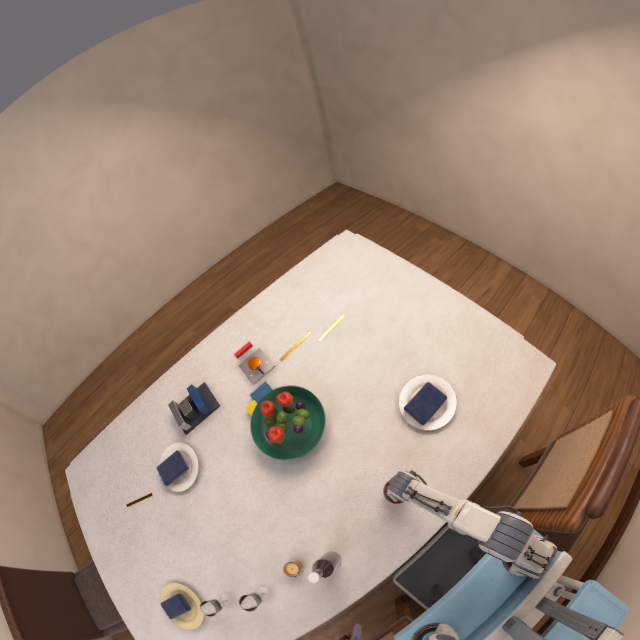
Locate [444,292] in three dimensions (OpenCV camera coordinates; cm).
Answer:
(68.1, -15.0, 153.1)

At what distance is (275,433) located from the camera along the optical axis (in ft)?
3.599

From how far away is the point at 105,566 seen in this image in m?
0.945

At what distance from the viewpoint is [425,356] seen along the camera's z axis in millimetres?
1352

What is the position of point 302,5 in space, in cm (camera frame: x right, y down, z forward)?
(-17.6, -316.0, 179.0)

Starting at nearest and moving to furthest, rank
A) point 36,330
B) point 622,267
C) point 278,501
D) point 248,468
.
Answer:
point 278,501 → point 248,468 → point 622,267 → point 36,330

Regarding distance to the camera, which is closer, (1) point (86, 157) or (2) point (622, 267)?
(2) point (622, 267)

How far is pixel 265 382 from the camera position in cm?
140.4

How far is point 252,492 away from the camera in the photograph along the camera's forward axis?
1.146 meters

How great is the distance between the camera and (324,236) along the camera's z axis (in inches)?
123.83

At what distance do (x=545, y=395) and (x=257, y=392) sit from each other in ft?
6.610

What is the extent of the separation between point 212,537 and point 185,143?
299.8 centimetres

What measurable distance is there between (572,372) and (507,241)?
4.274 ft

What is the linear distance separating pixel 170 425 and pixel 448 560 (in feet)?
5.618

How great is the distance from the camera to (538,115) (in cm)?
130.4

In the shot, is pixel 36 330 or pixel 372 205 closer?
pixel 36 330

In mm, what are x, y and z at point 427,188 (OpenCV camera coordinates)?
(1087, -1329, 2682)

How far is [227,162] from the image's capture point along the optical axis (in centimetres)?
265.8

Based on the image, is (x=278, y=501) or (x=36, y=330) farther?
(x=36, y=330)

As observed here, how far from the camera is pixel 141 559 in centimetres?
98.0

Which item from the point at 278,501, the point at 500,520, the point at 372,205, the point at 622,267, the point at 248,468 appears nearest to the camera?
the point at 500,520

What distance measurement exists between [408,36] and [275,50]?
4.551 ft

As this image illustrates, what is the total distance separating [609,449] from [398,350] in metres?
1.039
